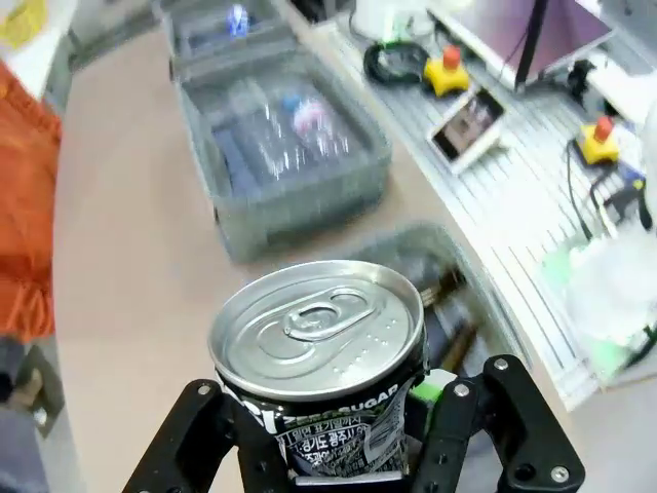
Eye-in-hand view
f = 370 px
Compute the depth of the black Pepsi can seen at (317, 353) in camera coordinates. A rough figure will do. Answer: About 0.11 m.
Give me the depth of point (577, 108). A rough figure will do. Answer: About 0.70 m.
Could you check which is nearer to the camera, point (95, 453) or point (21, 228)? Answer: Point (95, 453).
